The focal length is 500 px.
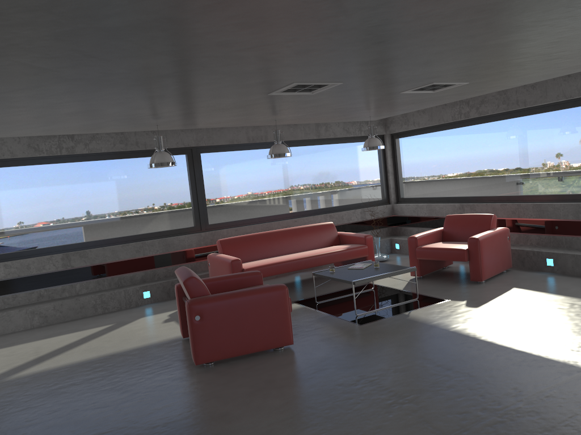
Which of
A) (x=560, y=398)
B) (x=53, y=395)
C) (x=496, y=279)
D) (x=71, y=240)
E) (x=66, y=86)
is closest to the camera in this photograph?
(x=560, y=398)

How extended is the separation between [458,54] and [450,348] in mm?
2664

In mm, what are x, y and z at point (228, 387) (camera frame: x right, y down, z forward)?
(-536, 1480, 4382)

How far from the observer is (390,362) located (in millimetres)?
4568

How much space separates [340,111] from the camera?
24.2 ft

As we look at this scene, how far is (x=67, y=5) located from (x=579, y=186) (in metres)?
7.31

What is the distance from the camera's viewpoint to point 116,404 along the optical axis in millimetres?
4261

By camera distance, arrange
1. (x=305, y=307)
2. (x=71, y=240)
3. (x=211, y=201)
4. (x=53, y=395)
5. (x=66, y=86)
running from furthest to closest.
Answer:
1. (x=211, y=201)
2. (x=71, y=240)
3. (x=305, y=307)
4. (x=53, y=395)
5. (x=66, y=86)

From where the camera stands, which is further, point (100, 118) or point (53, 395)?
point (100, 118)

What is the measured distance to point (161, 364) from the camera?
513 cm

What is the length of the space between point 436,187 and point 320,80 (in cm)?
573

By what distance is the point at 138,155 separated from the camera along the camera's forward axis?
8.27 meters

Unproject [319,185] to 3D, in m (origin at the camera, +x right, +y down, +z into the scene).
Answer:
(0.58, -0.64, 10.03)

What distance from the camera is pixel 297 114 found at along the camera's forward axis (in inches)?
283

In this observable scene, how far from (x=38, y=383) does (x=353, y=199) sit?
6975mm

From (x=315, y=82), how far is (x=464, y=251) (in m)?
3.61

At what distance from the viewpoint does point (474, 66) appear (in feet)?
15.9

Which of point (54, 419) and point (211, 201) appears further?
point (211, 201)

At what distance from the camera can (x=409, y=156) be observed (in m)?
10.4

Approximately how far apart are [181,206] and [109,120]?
2972mm

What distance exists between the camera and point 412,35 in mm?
3467

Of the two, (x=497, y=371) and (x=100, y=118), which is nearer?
(x=497, y=371)

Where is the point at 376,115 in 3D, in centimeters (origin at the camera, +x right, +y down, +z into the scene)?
(144, -171, 845)
